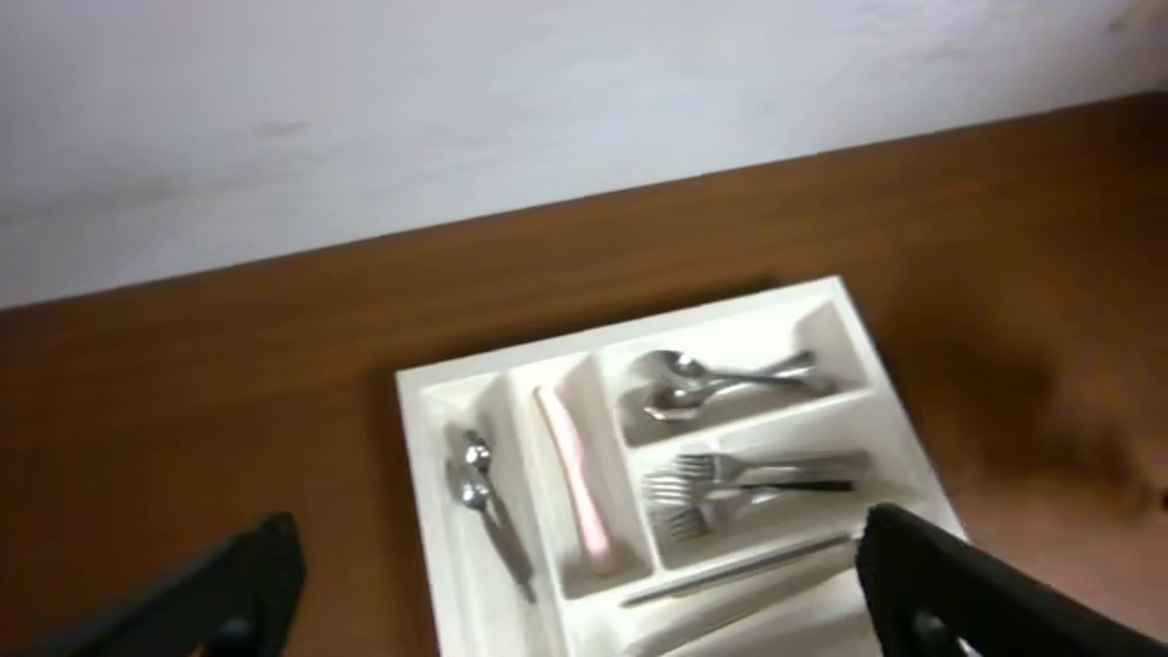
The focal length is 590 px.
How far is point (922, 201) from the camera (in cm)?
70.2
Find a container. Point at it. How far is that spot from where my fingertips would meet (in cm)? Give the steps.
Where the fingertips would meet: pixel (580, 539), depth ~ 9.5 cm
Container: pixel (427, 531), depth ~ 47.3 cm
Forward = object depth - fingertip depth = 47.3 - 9.5 = 37.8 cm
Right of the fingertips ~ -12.6 cm
Down from the fingertips ~ 12.8 cm
Straight-line distance = sqrt(forward**2 + right**2 + down**2) = sqrt(37.8**2 + (-12.6)**2 + 12.8**2) = 41.9 cm
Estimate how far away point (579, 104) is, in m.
0.548
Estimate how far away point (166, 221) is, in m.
0.537
